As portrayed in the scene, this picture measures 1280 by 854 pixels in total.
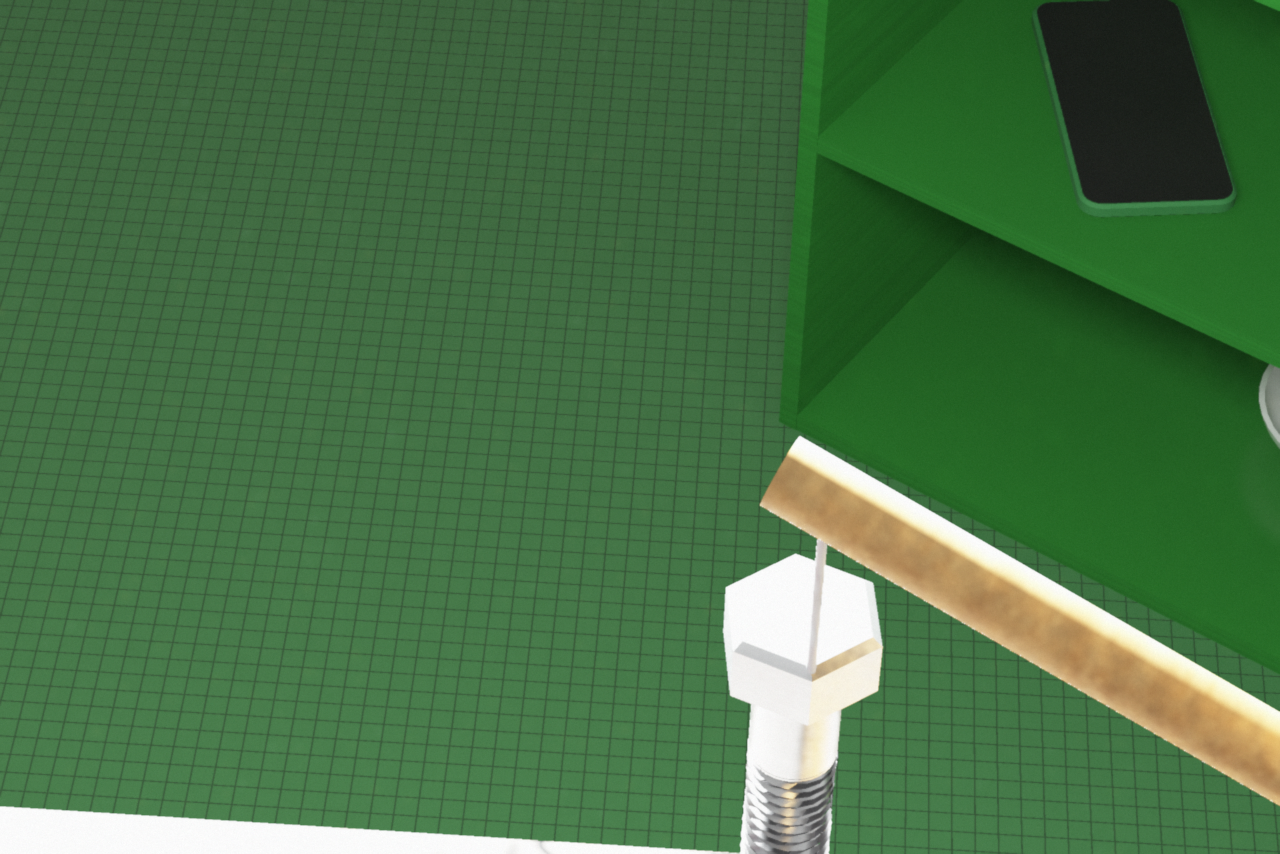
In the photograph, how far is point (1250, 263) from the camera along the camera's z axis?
1.574m

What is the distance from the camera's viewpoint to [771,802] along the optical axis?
597 millimetres

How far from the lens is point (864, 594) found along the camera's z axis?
57.4 centimetres

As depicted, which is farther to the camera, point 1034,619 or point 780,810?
point 780,810

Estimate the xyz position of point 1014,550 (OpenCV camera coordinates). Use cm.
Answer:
(18.8, 6.2, 171.5)

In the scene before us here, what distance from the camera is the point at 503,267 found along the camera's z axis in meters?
1.856

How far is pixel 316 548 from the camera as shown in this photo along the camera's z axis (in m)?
1.706

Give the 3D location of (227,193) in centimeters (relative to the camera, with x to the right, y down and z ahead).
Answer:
(-22.9, -13.0, 189.5)

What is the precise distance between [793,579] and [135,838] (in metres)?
0.276

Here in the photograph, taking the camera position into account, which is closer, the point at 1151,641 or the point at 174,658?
the point at 1151,641

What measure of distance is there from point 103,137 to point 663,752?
1.782ft

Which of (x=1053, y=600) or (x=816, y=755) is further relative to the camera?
(x=816, y=755)

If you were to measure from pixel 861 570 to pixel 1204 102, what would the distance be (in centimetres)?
28.5

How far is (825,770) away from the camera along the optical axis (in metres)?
0.592

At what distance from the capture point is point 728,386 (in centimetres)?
179.4

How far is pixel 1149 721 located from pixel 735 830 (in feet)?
3.514

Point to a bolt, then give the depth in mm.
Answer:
(796, 695), 566 mm

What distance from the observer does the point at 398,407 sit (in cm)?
177.8
